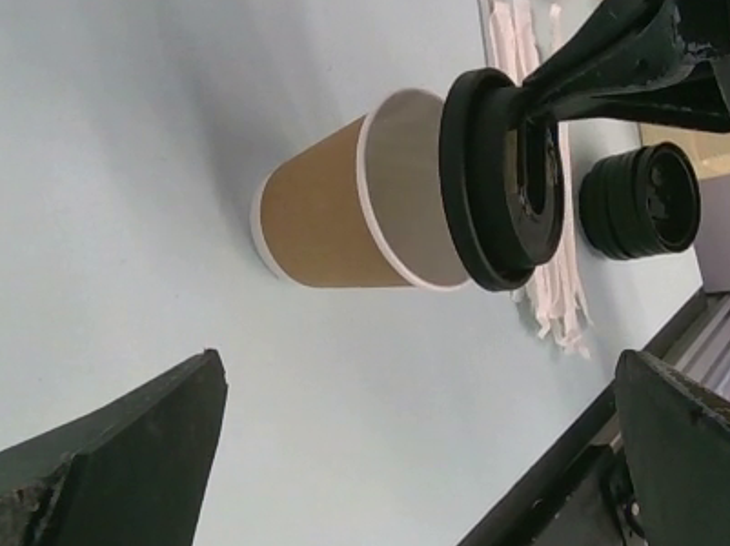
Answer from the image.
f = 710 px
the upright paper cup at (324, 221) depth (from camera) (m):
0.299
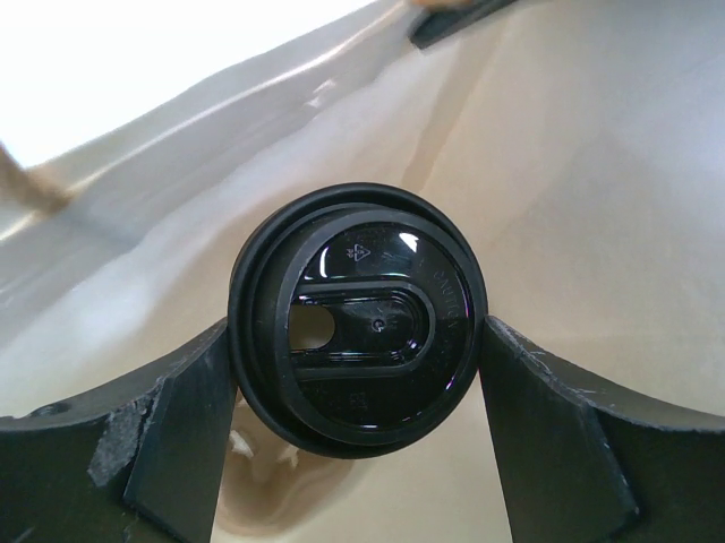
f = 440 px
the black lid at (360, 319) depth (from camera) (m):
0.132
